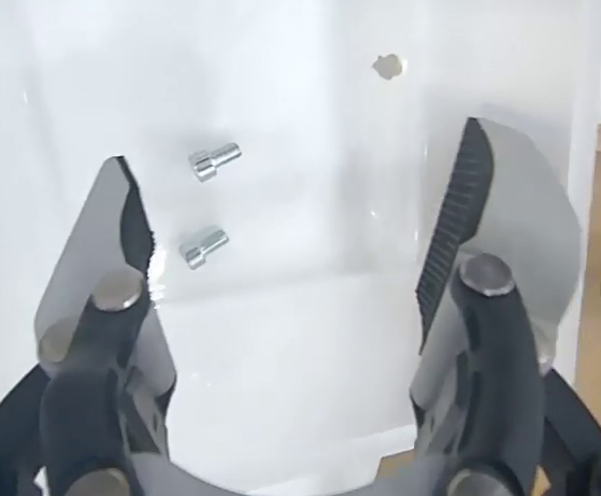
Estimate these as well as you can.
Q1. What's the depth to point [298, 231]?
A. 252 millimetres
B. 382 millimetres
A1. A. 252 millimetres

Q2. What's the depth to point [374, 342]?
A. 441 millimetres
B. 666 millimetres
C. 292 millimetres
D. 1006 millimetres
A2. C. 292 millimetres

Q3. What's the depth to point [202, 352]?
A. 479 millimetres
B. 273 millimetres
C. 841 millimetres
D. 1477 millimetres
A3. B. 273 millimetres

